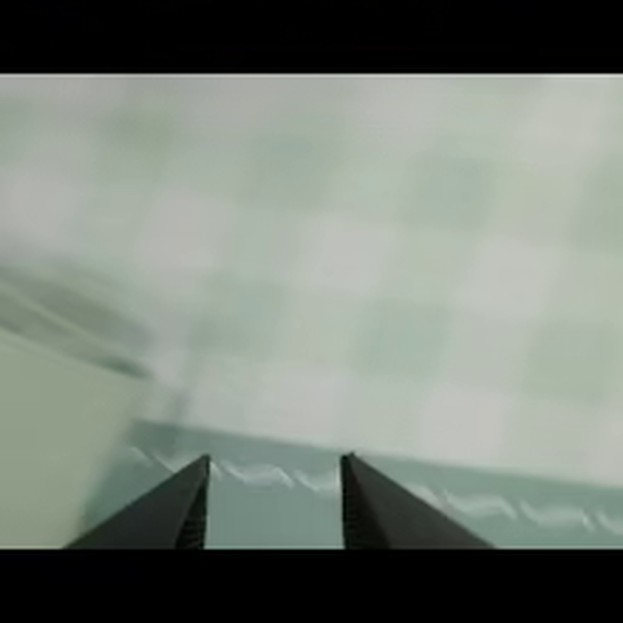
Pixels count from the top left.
How far back from the lens is pixel (x=525, y=392)? I need it in centimeters. Reply in plain English.
From where the picture was taken, pixel (x=525, y=392) is about 30.3 centimetres away.
What is the depth value of pixel (x=533, y=199)? I need it in centimeters. Reply in plain English.
Looking through the camera, pixel (x=533, y=199) is about 31.2 centimetres away.
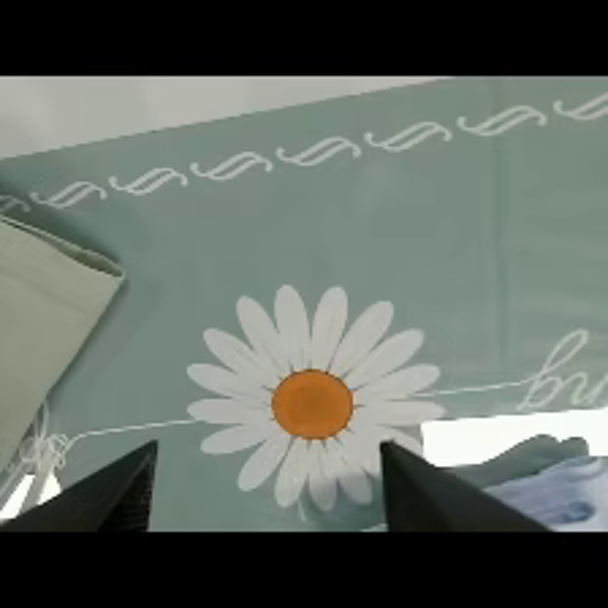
How far back from the lens is pixel (x=335, y=386)? I need it in centimeters. Reply in plain English.
From where the picture was taken, pixel (x=335, y=386) is about 29.6 centimetres away.
What is the depth value of pixel (x=240, y=416)? I need it in centimeters. Reply in plain English.
Looking through the camera, pixel (x=240, y=416) is about 30.7 centimetres away.
